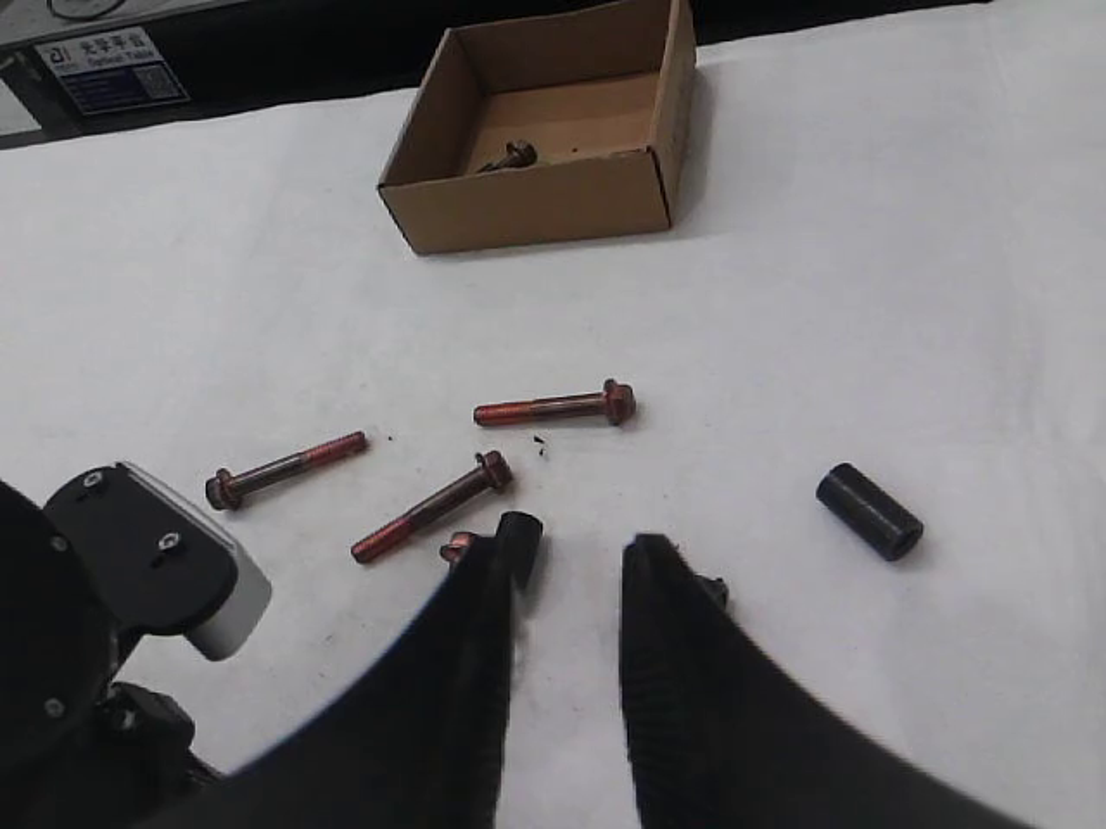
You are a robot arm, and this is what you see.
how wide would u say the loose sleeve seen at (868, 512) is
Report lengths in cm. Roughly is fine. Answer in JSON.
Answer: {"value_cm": 2}
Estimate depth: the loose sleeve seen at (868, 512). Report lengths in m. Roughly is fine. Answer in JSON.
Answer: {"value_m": 0.30}
